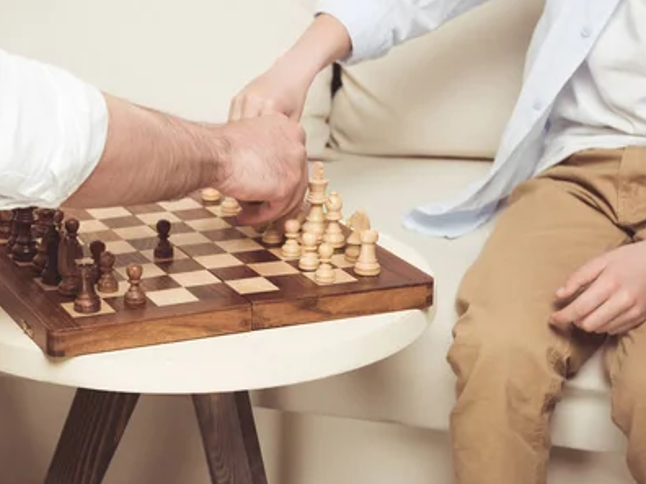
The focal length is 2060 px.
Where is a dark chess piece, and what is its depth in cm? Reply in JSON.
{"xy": [51, 256], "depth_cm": 201.4}
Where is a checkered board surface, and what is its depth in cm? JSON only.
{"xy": [180, 282], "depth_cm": 200.7}
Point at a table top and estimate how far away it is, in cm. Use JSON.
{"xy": [168, 362], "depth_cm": 189.8}
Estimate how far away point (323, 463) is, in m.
2.461
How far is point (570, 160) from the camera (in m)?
2.446
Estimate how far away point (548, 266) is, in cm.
227.5
